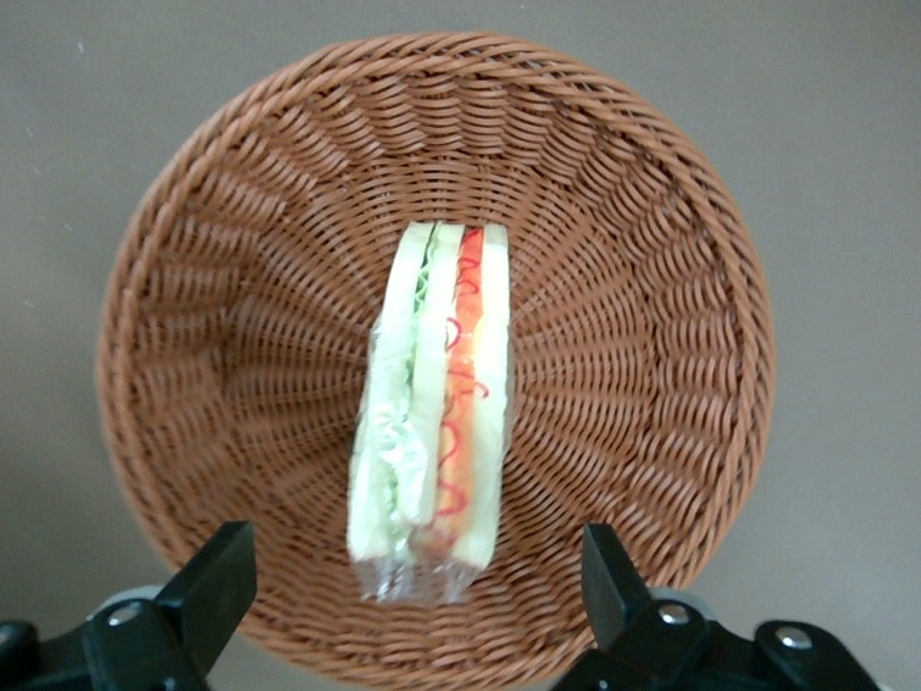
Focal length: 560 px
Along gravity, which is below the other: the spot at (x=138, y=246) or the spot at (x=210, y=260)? spot at (x=210, y=260)
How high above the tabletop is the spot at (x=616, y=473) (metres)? 0.016
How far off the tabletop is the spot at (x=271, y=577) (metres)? 0.038
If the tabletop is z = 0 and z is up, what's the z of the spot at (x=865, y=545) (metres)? 0.000
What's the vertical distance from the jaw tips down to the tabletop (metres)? 0.137
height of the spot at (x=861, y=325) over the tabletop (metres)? 0.000
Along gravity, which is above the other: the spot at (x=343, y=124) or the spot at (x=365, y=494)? spot at (x=365, y=494)
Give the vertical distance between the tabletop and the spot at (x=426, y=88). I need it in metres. 0.045
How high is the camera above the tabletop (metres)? 0.292
